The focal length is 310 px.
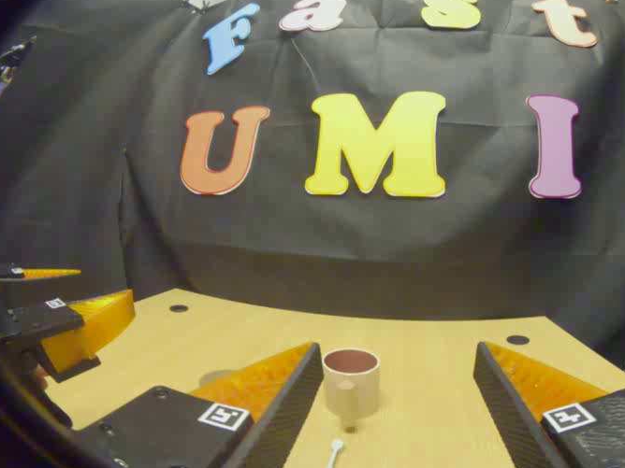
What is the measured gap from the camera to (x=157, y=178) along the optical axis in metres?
0.928

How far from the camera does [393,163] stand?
2.281ft

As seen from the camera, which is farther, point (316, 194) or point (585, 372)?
point (316, 194)

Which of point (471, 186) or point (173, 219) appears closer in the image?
point (471, 186)

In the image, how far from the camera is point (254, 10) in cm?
85.0

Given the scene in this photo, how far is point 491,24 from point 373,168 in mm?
663

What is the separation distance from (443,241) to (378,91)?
1.585 feet

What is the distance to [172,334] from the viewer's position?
61.1cm

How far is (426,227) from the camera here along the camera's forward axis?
26.21 inches

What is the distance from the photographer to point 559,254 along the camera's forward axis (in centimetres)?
54.0

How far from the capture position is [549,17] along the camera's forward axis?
0.462 meters

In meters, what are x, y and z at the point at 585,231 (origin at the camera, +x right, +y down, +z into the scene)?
(0.647, 0.002, 0.500)

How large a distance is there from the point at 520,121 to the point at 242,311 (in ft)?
3.021

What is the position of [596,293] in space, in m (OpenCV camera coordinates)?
(0.706, 0.198, 0.495)

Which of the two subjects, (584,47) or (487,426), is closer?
(487,426)

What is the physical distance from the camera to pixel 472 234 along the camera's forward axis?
0.624 m

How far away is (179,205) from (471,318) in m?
0.937
